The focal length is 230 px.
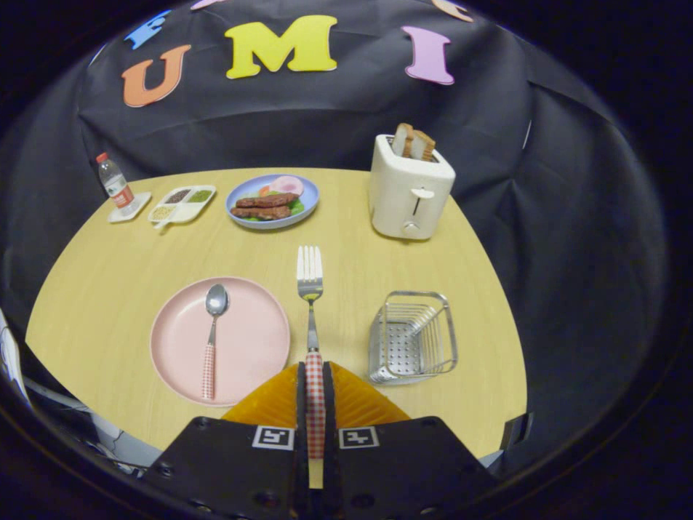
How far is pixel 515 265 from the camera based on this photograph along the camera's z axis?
29.11 inches

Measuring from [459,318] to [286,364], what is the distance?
0.905ft

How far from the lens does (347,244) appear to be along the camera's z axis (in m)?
0.430

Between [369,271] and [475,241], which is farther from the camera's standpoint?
[475,241]

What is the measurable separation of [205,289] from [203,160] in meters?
0.615

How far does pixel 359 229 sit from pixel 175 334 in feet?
1.287

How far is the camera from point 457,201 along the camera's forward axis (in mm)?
819

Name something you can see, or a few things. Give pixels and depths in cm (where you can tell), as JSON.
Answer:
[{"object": "wire cutlery holder", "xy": [411, 337]}, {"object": "bottle", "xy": [115, 184]}, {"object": "fork", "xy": [310, 294]}, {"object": "spoon", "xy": [212, 325], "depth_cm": 27.4}, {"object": "table", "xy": [105, 289]}, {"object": "pink plate", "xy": [257, 339], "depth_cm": 27.6}]

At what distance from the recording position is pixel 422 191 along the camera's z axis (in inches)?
13.53

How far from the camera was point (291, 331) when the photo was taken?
297 mm

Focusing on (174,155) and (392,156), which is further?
(174,155)

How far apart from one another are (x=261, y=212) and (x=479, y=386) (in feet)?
1.670

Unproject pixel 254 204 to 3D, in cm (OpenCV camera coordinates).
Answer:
(-18.2, -12.8, 43.0)

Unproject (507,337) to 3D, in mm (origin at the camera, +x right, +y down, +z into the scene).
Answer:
(289, 151, 317)

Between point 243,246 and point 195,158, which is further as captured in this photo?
point 195,158

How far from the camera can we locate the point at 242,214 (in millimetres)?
420

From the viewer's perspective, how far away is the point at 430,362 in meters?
0.276

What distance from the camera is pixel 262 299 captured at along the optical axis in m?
0.312
